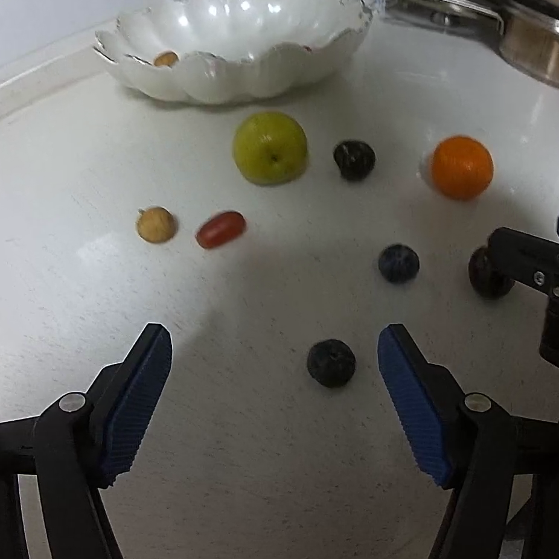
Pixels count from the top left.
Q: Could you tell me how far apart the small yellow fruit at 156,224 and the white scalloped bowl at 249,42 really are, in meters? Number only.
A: 0.313
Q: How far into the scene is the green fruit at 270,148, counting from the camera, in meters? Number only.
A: 0.222
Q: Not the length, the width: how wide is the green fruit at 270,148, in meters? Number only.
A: 0.047
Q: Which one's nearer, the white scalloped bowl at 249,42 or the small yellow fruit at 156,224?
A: small yellow fruit
